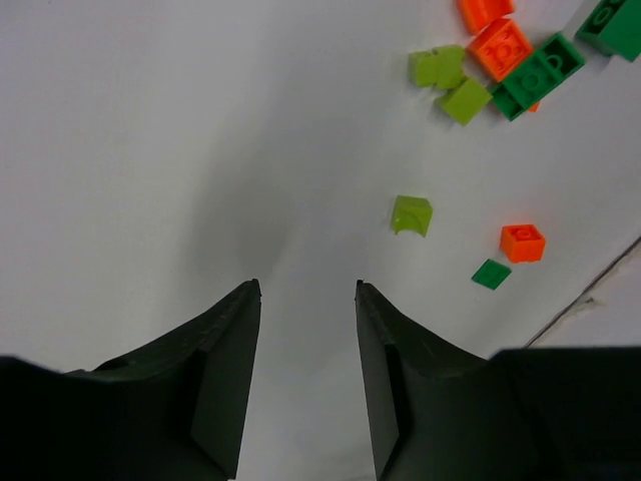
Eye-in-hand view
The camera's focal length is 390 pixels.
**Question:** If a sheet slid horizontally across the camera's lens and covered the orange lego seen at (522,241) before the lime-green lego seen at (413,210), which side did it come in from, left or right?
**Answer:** Right

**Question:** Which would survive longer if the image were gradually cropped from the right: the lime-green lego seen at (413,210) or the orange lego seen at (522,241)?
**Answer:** The lime-green lego

